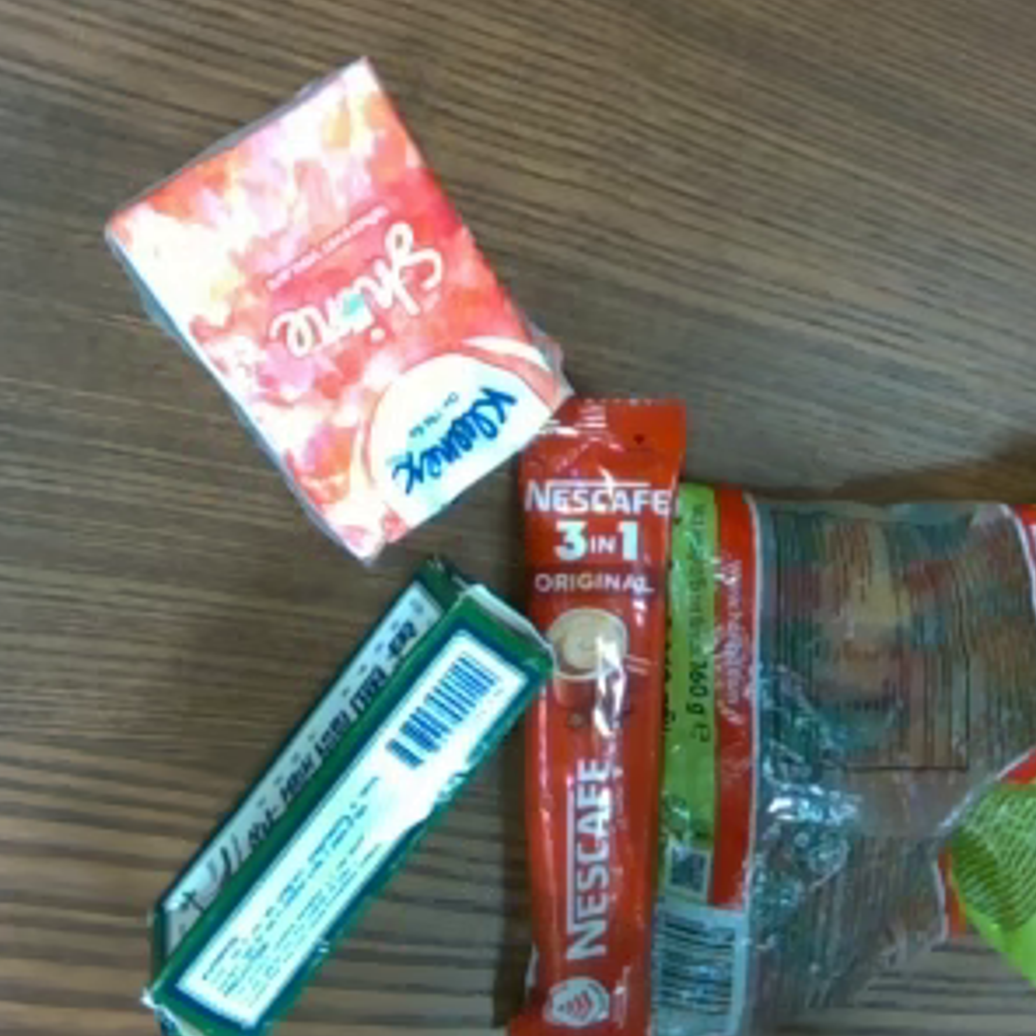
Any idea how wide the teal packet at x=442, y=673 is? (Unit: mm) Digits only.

33

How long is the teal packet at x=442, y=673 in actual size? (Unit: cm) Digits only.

9.9

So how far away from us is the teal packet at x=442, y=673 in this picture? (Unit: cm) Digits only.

20.9

